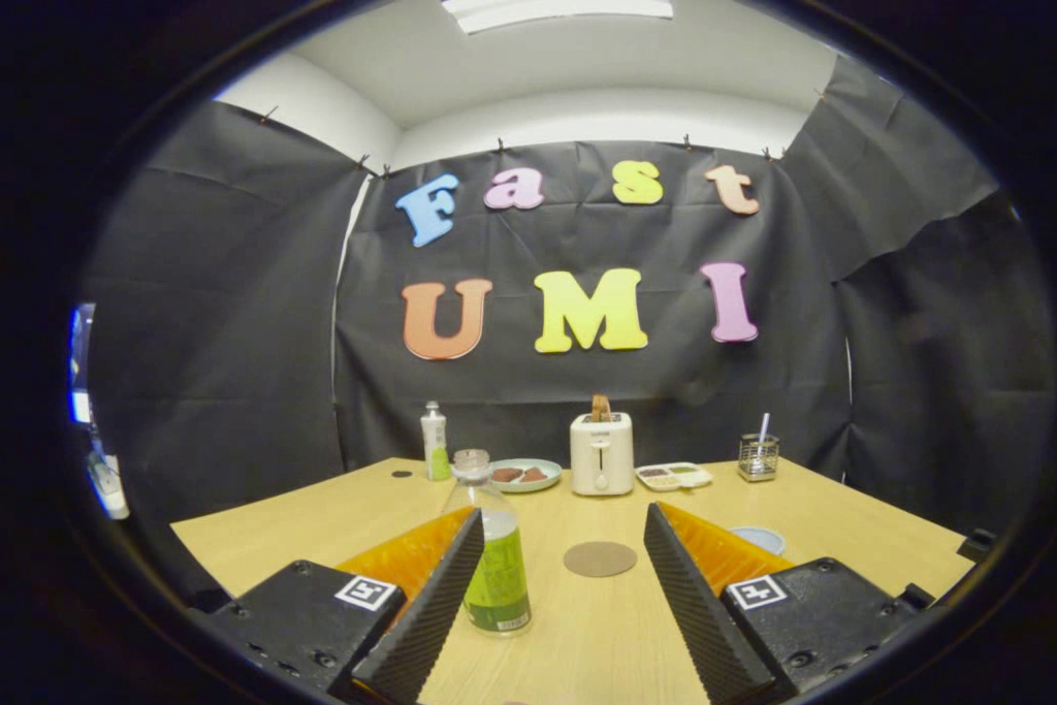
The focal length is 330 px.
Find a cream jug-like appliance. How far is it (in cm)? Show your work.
Position in the image: (598, 437)
Endpoints: (571, 455), (632, 453)
Apparent size = √((632 - 571)² + (455 - 453)²) = 61 px
True size ≈ 12.1 cm
Distance = focal length × true size / apparent size = 330 × 12.1 / 61 = 65.5 cm
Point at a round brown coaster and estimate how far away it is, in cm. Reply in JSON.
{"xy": [594, 558], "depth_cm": 36.8}
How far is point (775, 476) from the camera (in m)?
0.61
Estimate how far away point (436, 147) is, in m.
1.06
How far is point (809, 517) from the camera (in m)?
0.38
